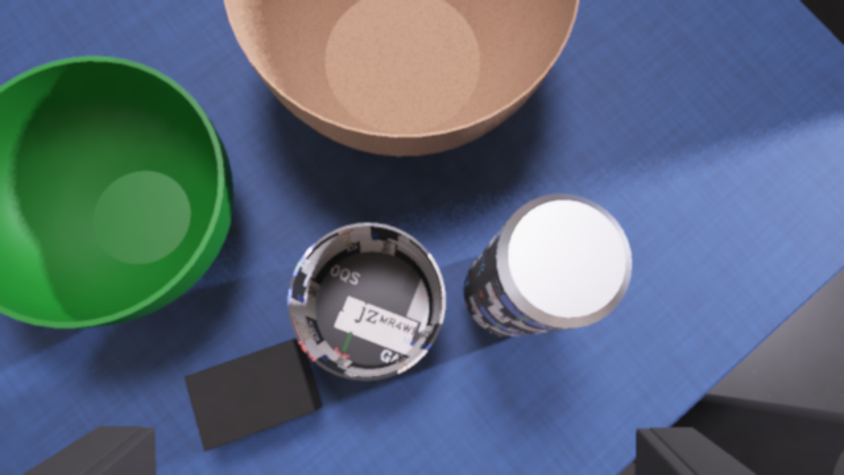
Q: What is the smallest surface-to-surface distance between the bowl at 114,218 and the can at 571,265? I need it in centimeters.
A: 13
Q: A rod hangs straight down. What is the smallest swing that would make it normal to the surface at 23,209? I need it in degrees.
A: 55
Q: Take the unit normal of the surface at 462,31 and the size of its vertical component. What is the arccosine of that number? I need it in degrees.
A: 1
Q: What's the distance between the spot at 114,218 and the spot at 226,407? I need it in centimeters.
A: 14
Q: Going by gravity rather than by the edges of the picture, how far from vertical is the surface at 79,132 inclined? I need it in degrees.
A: 36
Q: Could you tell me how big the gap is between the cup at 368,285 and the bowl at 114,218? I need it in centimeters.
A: 4
